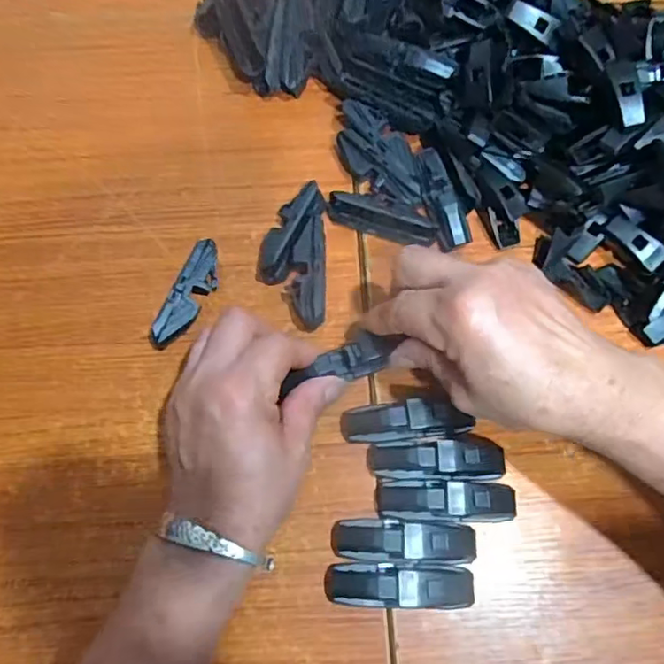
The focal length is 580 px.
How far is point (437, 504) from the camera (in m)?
0.308
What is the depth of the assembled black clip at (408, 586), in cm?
30.4
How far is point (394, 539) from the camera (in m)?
0.301
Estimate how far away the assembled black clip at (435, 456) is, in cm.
32.7
